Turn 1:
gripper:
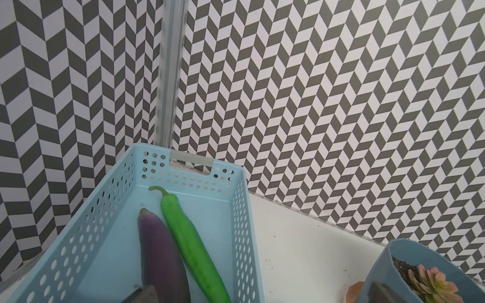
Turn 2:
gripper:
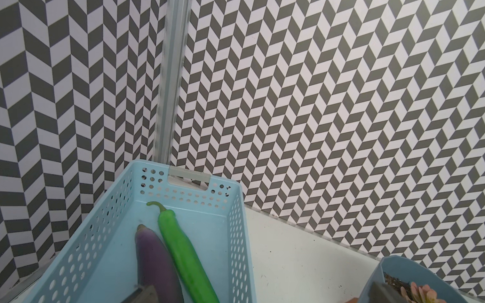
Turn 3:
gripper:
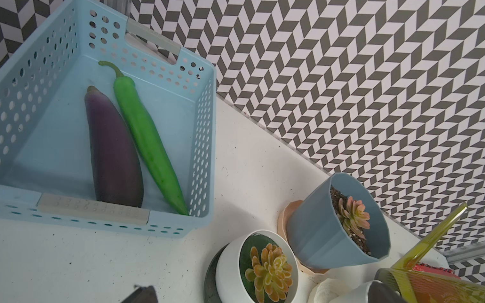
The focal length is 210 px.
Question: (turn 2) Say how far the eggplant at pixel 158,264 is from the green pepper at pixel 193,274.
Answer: It's about 5.2 centimetres.

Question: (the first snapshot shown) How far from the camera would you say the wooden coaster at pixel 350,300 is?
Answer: Somewhere near 33.2 centimetres.

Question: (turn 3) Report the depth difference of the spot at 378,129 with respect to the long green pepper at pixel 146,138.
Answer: The gap is 17.4 centimetres.

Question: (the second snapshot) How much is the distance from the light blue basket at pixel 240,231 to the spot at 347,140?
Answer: I'd say 29.4 centimetres.

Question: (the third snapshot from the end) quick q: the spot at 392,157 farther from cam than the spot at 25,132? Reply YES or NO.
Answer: YES

